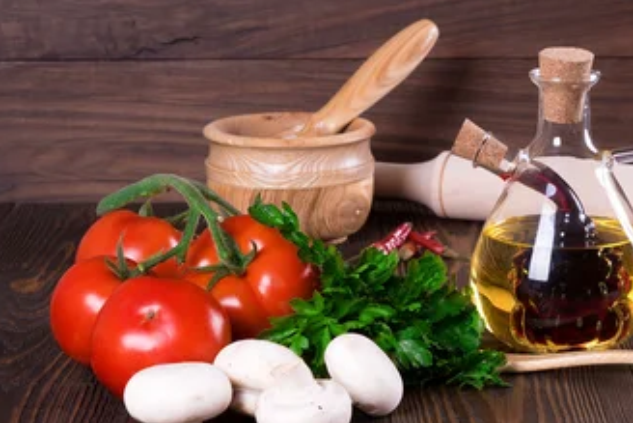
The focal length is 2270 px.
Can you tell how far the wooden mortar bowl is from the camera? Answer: around 1.348 metres
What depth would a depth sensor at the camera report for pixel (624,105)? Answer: around 1.552 metres
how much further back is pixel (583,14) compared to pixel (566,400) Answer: around 0.433 metres
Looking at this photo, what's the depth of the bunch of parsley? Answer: around 1.091 metres
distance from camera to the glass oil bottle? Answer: around 1.116 metres
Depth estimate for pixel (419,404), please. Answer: around 1.094 metres
